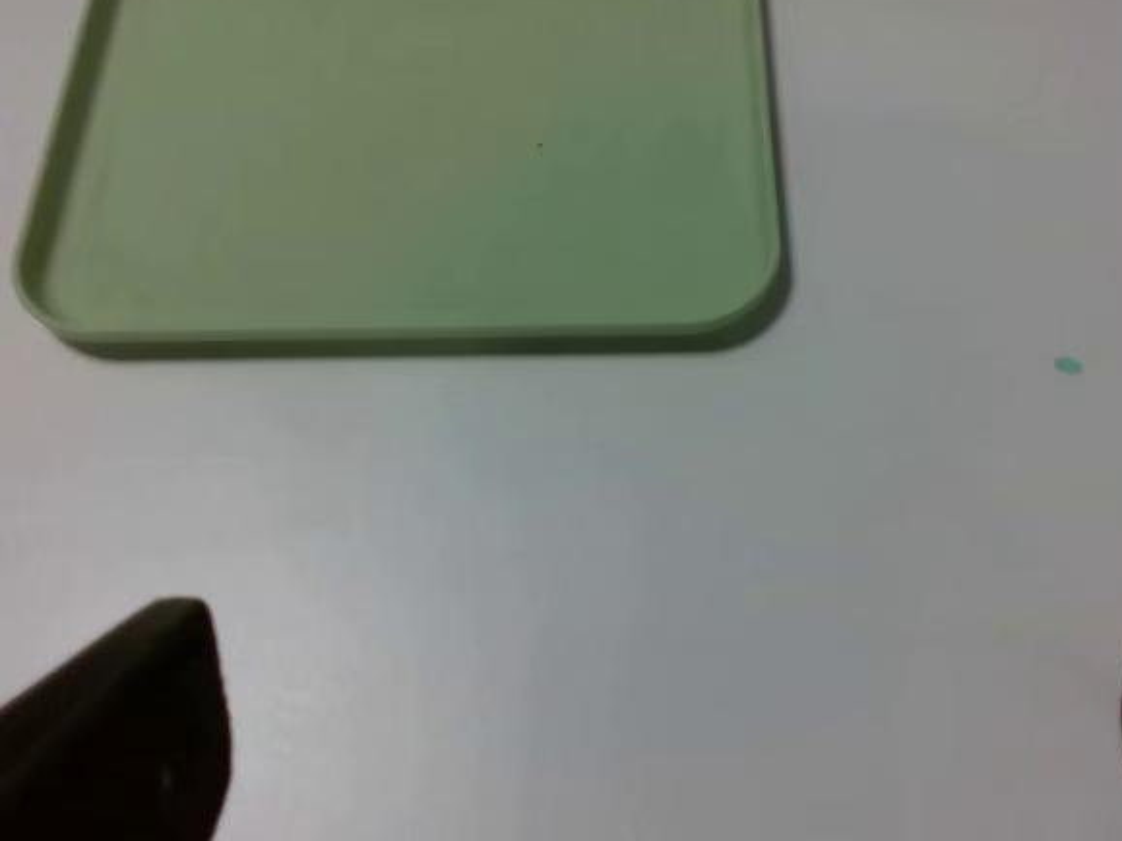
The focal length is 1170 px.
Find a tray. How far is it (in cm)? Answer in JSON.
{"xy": [409, 126], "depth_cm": 44.9}
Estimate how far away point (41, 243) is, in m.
0.421
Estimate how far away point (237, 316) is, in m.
0.410
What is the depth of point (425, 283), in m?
0.415
